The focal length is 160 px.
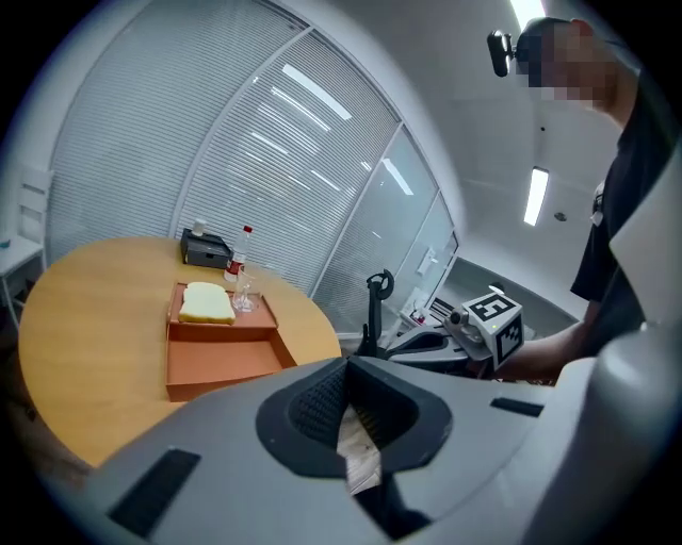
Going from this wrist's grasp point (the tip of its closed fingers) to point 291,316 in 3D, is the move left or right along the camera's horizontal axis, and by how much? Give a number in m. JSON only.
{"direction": "left", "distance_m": 0.208}

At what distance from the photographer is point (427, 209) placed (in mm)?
1893

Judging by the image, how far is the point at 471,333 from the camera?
17.5 centimetres

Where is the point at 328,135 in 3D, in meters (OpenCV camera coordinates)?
(-0.106, -0.962, 0.899)

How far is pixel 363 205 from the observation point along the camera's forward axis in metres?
1.315

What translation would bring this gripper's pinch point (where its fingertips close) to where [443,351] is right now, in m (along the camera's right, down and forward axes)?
(0.119, 0.045, 0.064)

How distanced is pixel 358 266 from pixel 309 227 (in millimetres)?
662

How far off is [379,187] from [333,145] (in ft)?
1.856

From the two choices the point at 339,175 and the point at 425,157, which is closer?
the point at 339,175

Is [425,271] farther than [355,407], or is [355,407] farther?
[425,271]

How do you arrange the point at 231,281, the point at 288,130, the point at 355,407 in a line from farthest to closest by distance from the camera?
1. the point at 288,130
2. the point at 231,281
3. the point at 355,407

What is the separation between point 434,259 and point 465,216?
4.369 feet

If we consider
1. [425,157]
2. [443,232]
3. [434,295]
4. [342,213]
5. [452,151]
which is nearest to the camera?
[342,213]

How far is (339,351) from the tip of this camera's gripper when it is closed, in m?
0.458

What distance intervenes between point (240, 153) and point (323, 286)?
46.08 inches

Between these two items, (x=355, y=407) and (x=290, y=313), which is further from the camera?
(x=290, y=313)

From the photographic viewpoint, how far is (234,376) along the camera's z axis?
0.823 ft

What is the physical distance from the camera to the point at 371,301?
2.929 feet

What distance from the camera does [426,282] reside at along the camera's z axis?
280.8cm

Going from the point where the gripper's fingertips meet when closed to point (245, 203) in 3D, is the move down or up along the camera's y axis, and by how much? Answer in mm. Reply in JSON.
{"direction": "up", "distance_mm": 481}

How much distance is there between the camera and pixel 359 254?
1.532 m

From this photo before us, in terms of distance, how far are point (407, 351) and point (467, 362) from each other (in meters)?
0.077

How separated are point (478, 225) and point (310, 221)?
3892 millimetres

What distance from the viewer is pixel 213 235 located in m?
0.704

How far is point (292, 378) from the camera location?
0.078 m

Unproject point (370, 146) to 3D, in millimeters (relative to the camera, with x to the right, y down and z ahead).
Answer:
(214, -1053, 1097)

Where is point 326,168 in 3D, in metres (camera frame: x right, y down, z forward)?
(-0.124, -0.752, 1.010)
